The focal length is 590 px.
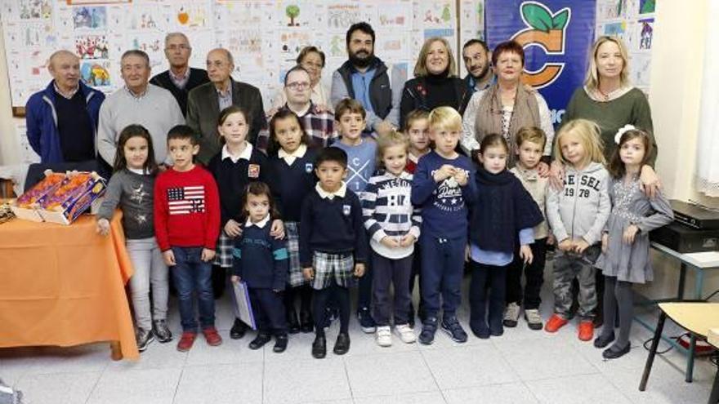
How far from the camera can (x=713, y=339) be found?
2.00m

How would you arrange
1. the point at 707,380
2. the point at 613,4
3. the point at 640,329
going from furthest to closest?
the point at 613,4 > the point at 640,329 > the point at 707,380

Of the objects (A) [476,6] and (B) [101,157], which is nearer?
(B) [101,157]

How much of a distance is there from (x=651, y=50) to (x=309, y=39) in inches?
85.1

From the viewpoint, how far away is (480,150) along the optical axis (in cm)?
293

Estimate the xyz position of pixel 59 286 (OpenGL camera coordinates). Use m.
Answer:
(-1.37, -0.38, -2.66)

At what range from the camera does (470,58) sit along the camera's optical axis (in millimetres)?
3480

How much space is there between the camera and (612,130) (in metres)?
2.92

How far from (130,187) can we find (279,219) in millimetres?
731

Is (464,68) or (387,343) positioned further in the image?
(464,68)

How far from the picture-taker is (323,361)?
276 centimetres

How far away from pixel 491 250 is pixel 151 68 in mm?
2647

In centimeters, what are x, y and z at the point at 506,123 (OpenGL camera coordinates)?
(77, 41, -305)

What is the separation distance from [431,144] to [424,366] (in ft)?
3.51

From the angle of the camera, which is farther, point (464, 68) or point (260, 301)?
point (464, 68)

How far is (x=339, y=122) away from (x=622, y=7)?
213 centimetres

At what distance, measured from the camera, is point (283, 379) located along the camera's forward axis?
8.50ft

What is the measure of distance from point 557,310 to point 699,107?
1233 millimetres

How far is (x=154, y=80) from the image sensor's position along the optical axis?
3596 millimetres

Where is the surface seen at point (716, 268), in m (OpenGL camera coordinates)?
(1.55, -0.29, -2.54)

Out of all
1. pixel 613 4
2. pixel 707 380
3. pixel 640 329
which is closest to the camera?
pixel 707 380

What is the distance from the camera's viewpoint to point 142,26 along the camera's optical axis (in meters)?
3.95

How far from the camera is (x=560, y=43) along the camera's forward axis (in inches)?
159
